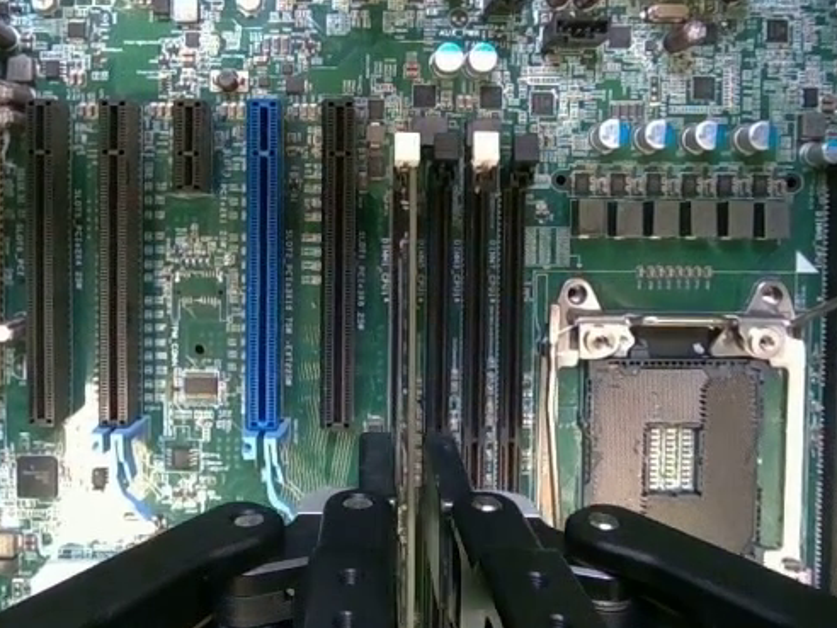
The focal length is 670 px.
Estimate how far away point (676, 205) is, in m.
0.184
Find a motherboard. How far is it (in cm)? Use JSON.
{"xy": [208, 342], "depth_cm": 19.1}
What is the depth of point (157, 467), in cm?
19.2
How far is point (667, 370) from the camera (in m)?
0.188
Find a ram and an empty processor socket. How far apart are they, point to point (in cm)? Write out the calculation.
Ram: pixel (409, 342), depth ≈ 18.6 cm
Empty processor socket: pixel (666, 431), depth ≈ 18.9 cm
Offset across the image ≈ 7.8 cm
Depth offset = 18.9 - 18.6 = 0.3 cm
Straight-line distance = √(offset across the image² + depth offset²) = √(7.8² + 0.3²) = 7.8 cm
